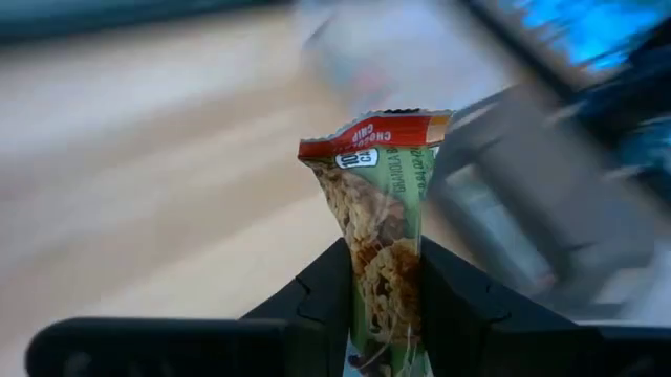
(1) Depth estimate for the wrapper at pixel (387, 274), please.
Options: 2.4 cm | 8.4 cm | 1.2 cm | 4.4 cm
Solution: 8.4 cm
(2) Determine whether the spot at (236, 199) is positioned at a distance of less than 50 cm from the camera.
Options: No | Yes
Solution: Yes
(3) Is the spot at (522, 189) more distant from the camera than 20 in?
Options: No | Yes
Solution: No
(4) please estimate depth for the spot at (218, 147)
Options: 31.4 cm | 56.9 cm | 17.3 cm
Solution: 31.4 cm
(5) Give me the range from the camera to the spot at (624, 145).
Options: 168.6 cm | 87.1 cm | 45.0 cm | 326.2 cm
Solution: 45.0 cm
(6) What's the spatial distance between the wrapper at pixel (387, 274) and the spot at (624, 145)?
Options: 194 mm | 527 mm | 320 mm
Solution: 527 mm
